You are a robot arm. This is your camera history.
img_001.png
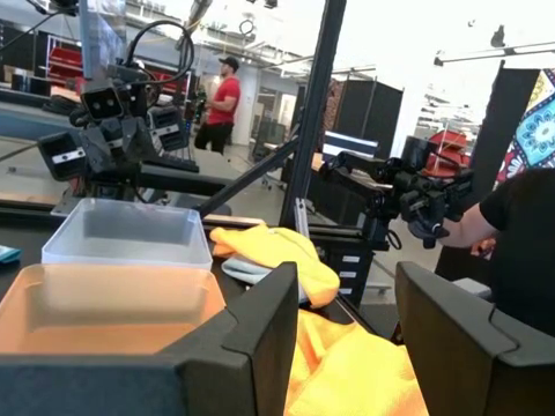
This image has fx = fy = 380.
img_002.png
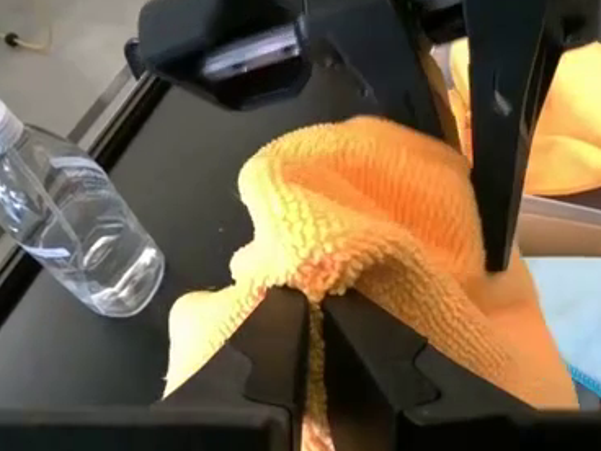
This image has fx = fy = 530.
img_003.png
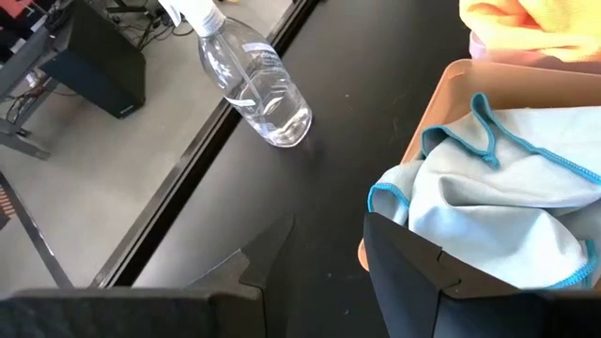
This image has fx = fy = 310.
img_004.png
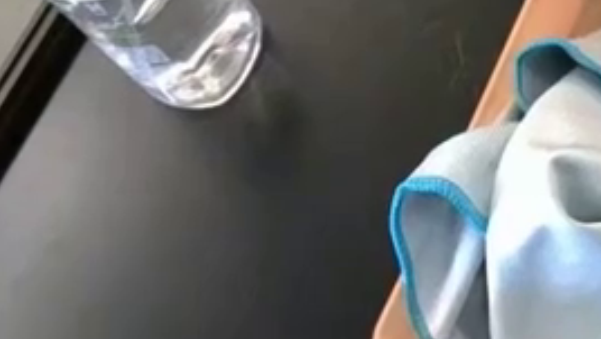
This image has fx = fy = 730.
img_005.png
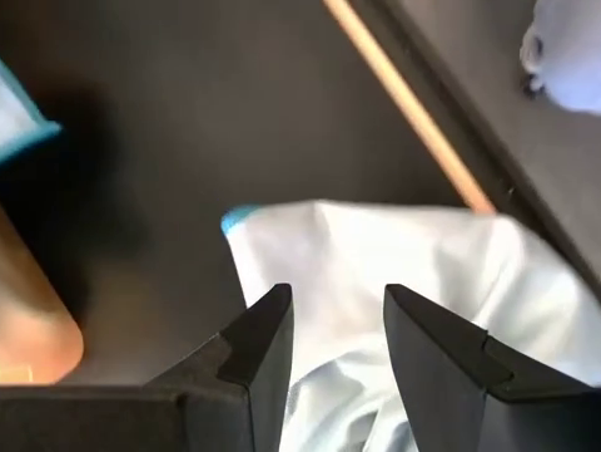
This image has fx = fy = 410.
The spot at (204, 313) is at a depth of 228 millimetres.
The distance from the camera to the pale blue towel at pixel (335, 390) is 190 millimetres.
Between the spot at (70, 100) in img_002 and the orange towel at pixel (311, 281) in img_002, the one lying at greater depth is the spot at (70, 100) in img_002.
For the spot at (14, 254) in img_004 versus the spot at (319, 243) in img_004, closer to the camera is the spot at (319, 243) in img_004.
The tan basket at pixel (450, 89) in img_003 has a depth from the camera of 347 millimetres.
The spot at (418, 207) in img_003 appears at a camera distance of 250 millimetres.
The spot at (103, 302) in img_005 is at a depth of 243 millimetres.
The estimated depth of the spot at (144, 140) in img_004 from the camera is 460 millimetres.
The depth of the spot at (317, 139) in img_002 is 121 millimetres.
